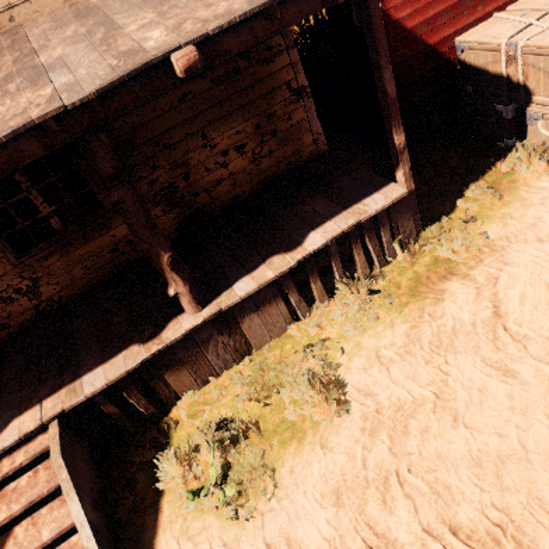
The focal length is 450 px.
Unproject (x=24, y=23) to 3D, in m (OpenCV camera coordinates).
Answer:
(-2.73, -2.75, 4.64)

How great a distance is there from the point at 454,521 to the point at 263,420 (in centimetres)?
207

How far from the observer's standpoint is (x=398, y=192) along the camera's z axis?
18.6 ft

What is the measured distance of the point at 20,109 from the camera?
10.8 feet

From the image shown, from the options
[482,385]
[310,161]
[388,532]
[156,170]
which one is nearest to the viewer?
[388,532]

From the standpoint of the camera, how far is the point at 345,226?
552 cm

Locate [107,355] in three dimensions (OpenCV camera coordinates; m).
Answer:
(-1.98, 0.93, 5.32)

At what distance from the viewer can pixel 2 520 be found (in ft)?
15.0

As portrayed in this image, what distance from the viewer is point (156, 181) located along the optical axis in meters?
6.15

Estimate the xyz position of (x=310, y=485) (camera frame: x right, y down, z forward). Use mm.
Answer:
(336, 2003, 4476)

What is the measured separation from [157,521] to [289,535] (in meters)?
1.43

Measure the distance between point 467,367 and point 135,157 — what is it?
4.74 metres

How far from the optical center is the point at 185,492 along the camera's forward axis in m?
4.57

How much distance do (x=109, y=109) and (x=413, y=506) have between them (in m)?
4.24

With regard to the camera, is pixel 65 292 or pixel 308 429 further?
pixel 65 292

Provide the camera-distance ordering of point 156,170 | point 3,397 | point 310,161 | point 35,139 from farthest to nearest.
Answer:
1. point 310,161
2. point 156,170
3. point 3,397
4. point 35,139

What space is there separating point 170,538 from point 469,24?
856 centimetres

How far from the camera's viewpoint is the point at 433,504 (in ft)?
13.2

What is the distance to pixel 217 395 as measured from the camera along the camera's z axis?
5458 millimetres

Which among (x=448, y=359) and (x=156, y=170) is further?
(x=156, y=170)

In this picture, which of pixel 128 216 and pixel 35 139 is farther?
pixel 128 216

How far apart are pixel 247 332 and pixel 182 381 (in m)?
0.98

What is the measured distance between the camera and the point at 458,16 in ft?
23.6
